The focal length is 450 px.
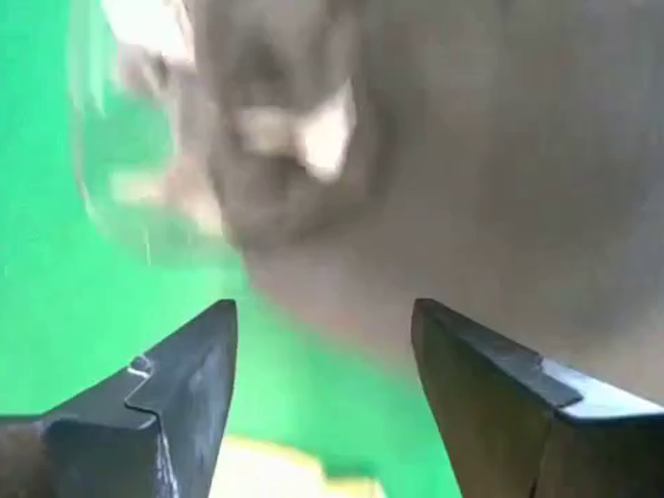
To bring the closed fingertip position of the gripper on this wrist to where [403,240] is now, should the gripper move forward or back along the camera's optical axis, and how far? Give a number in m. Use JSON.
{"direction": "forward", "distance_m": 0.135}

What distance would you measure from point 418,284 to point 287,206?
82mm

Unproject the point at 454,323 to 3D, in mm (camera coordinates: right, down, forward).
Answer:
(25, 15, 93)

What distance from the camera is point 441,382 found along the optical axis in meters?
0.093

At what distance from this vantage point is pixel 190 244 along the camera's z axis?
0.799 ft

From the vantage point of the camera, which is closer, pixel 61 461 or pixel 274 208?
pixel 61 461

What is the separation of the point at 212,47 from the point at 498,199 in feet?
0.558

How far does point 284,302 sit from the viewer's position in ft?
0.811

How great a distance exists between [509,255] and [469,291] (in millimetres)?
28

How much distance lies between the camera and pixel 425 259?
24.6 cm

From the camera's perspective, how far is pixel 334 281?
9.69 inches

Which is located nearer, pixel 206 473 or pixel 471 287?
pixel 206 473

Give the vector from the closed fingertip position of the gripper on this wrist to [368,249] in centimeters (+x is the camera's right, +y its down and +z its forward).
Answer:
(1.8, -1.8, 13.5)

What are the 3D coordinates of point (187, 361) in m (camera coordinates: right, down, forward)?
(-0.023, 0.018, 0.070)

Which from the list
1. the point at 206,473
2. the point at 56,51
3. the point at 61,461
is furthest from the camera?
the point at 56,51

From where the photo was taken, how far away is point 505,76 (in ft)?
0.777

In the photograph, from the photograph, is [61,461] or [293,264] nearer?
[61,461]

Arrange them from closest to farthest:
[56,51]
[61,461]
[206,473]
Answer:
[61,461] < [206,473] < [56,51]

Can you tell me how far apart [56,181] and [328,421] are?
204 mm

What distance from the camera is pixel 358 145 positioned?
0.237 metres

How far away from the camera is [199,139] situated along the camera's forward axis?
23.7 centimetres

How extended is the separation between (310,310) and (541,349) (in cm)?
12.6

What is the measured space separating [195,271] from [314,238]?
6.9 centimetres

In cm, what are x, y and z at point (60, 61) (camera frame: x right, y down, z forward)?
(-14.8, -10.2, 23.1)

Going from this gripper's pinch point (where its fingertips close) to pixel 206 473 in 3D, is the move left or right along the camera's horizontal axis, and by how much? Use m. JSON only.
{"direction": "left", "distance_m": 0.024}

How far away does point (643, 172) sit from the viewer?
0.798 feet

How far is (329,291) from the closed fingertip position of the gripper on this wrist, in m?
0.137
